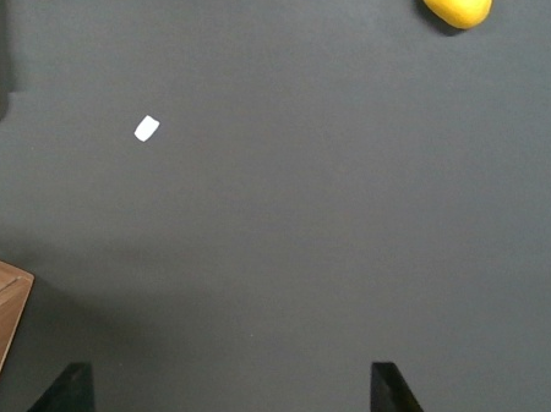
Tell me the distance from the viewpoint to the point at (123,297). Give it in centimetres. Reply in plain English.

Judging by eye, the point at (123,297) is 59.6 cm from the camera.

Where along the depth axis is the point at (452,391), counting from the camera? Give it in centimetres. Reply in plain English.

The point at (452,391) has a depth from the camera of 64.5 cm.

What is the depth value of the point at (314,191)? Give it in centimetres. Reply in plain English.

In camera coordinates, the point at (314,191) has a depth of 58.0 cm.

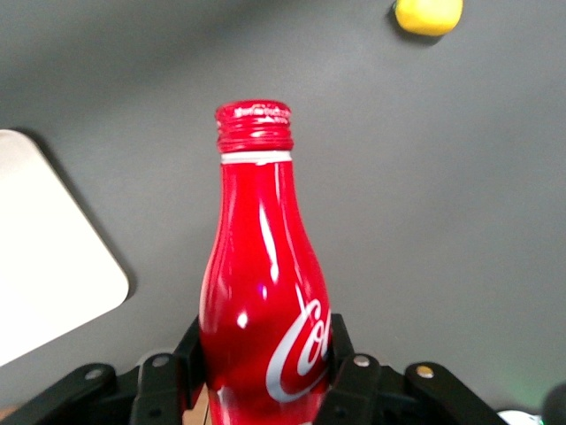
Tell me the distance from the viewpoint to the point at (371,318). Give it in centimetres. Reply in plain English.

Judging by eye, the point at (371,318) is 53.3 cm from the camera.

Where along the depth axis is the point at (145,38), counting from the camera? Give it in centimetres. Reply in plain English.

The point at (145,38) has a depth from the camera of 41.6 cm.

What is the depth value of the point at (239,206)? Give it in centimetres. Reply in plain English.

In camera coordinates, the point at (239,206) has a depth of 12.1 cm.

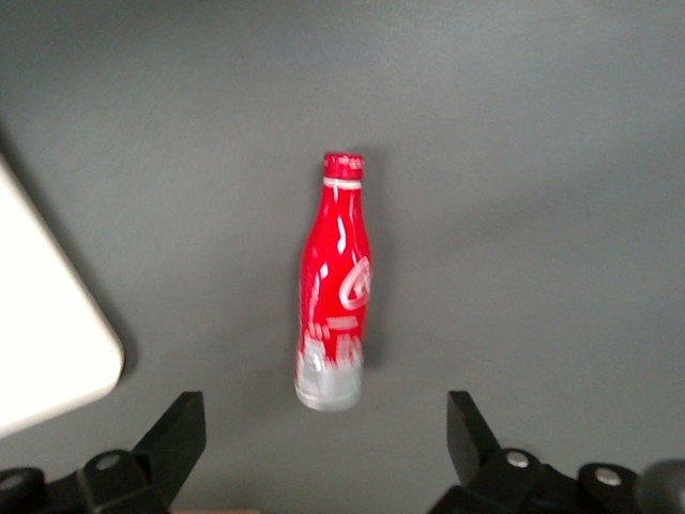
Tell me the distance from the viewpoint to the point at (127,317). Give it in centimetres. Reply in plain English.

Judging by eye, the point at (127,317) is 32.9 cm from the camera.

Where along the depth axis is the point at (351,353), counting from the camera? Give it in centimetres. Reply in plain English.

The point at (351,353) has a depth from the camera of 30.1 cm.

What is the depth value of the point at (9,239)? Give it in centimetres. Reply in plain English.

In camera coordinates, the point at (9,239) has a depth of 30.5 cm.

